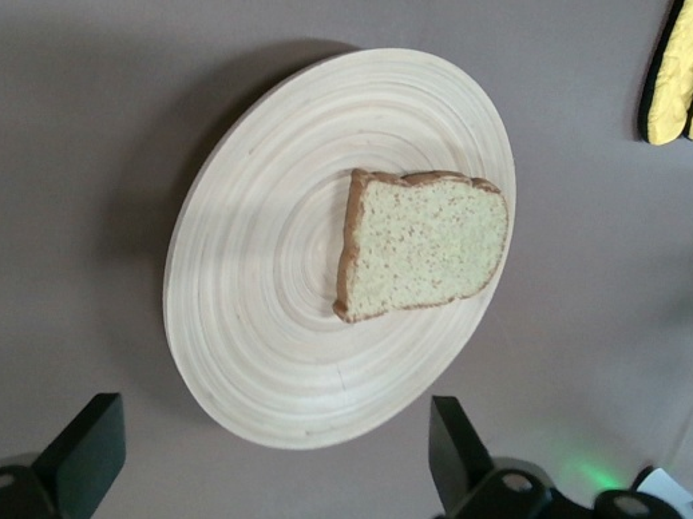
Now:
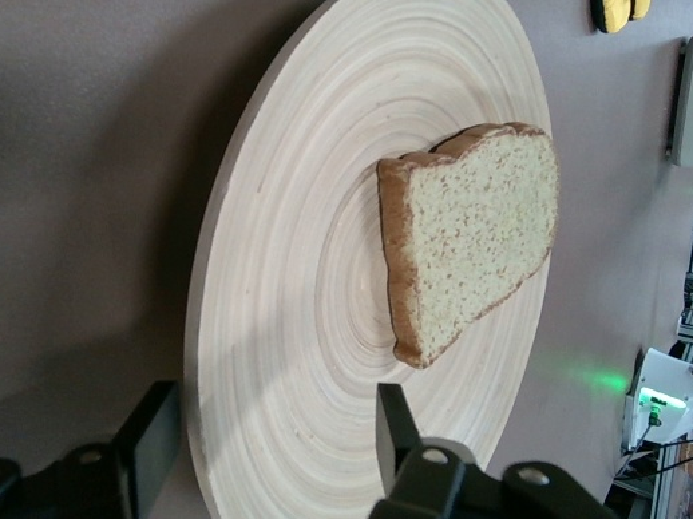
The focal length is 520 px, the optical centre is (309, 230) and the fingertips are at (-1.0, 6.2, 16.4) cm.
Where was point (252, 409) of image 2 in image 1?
[210, 272]
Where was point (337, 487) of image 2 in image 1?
[254, 366]
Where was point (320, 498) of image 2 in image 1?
[239, 363]
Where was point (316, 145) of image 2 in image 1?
[302, 141]
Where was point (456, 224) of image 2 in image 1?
[402, 231]
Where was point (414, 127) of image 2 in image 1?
[390, 155]
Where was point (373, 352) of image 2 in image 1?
[316, 297]
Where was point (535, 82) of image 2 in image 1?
[506, 153]
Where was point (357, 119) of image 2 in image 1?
[341, 136]
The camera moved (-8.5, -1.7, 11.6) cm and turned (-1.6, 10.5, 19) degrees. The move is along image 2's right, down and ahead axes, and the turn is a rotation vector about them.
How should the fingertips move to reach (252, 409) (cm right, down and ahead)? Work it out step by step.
Match in image 1: (210, 272)
Lens distortion: small
With the camera's turn undone = (210, 272) rotated by (1.6, -10.5, -19) degrees = (127, 307)
Shift in x = 127 − 252 = -125 px
Pixels from centre = 127 − 309 = -182 px
Depth = (focal length × move right − pixels from centre × move ahead) ÷ shift = (520 × (-8.5) − (-182) × 11.6) ÷ (-125) = (-4420 − (-2111.2)) ÷ (-125) = -2308.8 ÷ (-125) = 18.5 cm
Right of the camera = (x − centre x) × depth ÷ focal length = (252 − 309) × 18.5 ÷ 520 = -2.0 cm
Down from the camera = (y − centre y) × depth ÷ focal length = (409 − 230) × 18.5 ÷ 520 = 6.4 cm
From the fingertips = (right, down, depth) − fingertips = (-2.0, 6.4, 18.5) − (-1.0, 6.2, 16.4) = (-1.0, 0.2, 2.1) cm
Between the fingers? no
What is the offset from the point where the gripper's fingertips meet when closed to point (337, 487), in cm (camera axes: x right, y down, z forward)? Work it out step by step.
Match in image 1: (254, 366)
Lens distortion: small
With the camera's turn undone = (254, 366) rotated by (1.6, -10.5, -19) degrees = (204, 381)
Shift in x = 204 − 337 = -133 px
Pixels from centre = 204 − 309 = -105 px
Depth = (focal length × move right − pixels from centre × move ahead) ÷ shift = (520 × (-8.5) − (-105) × 11.6) ÷ (-133) = (-4420 − (-1218)) ÷ (-133) = -3202 ÷ (-133) = 24.1 cm
Right of the camera = (x − centre x) × depth ÷ focal length = (337 − 309) × 24.1 ÷ 520 = 1.3 cm
Down from the camera = (y − centre y) × depth ÷ focal length = (487 − 230) × 24.1 ÷ 520 = 11.9 cm
From the fingertips = (right, down, depth) − fingertips = (1.3, 11.9, 24.1) − (-1.0, 6.2, 16.4) = (2.3, 5.7, 7.7) cm
Between the fingers? no
